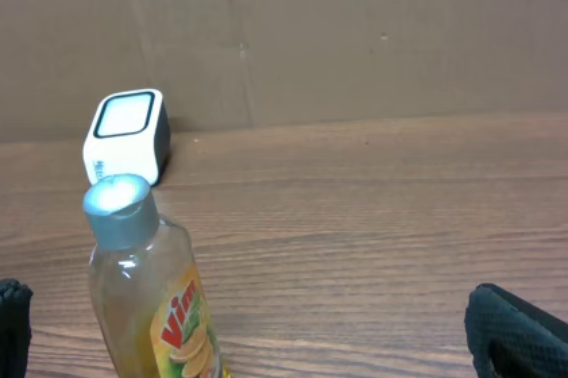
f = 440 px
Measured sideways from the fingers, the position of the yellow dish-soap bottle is 5.5cm to the left.
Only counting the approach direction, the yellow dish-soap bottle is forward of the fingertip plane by 9.3cm.
